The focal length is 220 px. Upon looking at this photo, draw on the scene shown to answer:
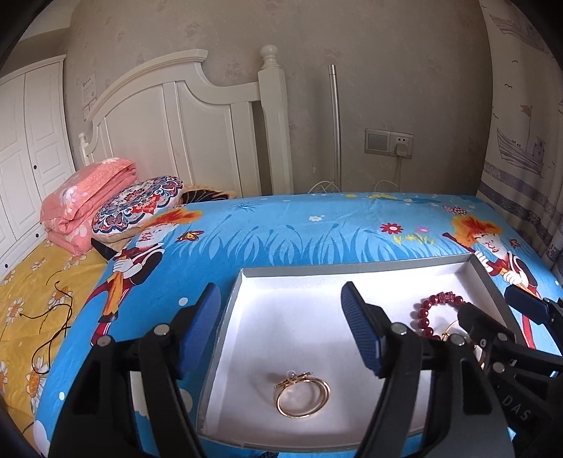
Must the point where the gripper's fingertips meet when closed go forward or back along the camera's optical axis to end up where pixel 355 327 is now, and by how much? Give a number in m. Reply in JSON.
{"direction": "back", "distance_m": 0.040}

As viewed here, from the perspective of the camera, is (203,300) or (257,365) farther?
(257,365)

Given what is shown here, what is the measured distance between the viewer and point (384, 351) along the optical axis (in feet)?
0.216

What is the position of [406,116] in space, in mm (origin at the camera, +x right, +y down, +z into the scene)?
(420, -383, 558)

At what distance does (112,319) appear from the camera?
0.655 ft

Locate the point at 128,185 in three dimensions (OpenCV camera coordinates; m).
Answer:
(-0.758, -0.232, 0.873)

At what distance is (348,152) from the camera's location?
2.261ft

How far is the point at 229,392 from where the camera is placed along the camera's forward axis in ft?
0.452

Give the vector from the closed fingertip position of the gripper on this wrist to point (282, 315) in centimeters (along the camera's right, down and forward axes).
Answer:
(0.2, 4.6, 6.9)

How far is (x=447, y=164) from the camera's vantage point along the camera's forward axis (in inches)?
23.08

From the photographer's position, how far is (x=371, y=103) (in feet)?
1.886

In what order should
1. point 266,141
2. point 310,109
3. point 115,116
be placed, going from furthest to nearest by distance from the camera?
point 115,116 > point 266,141 > point 310,109

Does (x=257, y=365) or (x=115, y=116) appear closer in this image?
(x=257, y=365)

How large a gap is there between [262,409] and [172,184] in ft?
2.306

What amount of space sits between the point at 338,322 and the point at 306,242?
0.140 m

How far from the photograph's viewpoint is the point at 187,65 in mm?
595

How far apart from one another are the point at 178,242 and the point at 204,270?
0.318 feet

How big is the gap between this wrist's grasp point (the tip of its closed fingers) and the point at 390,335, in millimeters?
75

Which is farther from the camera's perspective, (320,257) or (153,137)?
(153,137)

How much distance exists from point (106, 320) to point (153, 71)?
96.1 cm

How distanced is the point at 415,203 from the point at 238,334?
0.396m

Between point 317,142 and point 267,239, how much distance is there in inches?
20.44

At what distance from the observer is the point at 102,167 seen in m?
0.738

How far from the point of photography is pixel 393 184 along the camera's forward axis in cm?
69.6

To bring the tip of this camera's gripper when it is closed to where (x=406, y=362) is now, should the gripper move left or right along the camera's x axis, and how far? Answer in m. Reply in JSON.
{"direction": "right", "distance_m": 0.042}

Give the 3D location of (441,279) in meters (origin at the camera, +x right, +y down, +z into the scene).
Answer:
(0.194, 0.057, 0.205)

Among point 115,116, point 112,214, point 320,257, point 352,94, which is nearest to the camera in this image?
point 320,257
